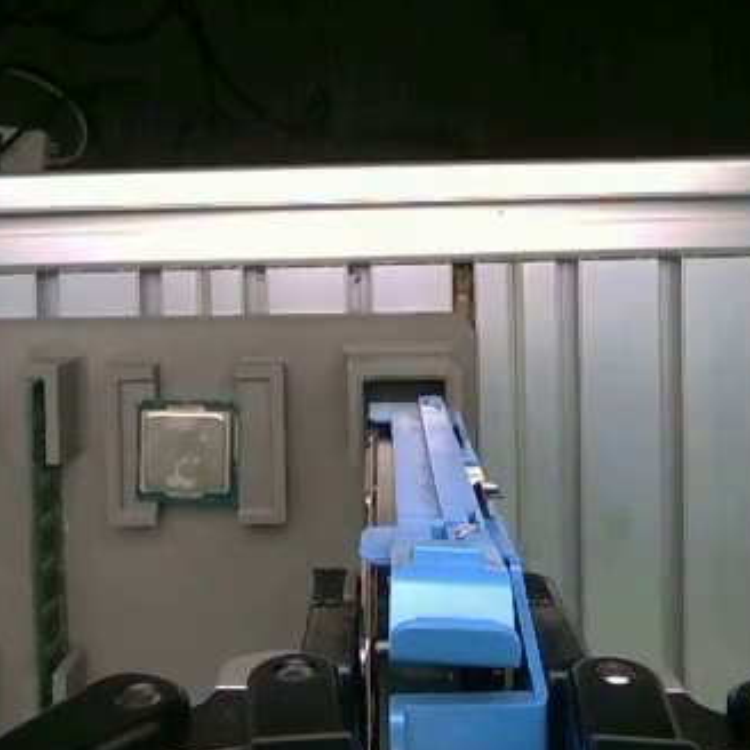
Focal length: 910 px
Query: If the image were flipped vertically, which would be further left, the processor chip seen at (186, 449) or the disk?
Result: the processor chip
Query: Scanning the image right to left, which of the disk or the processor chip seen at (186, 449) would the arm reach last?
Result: the processor chip
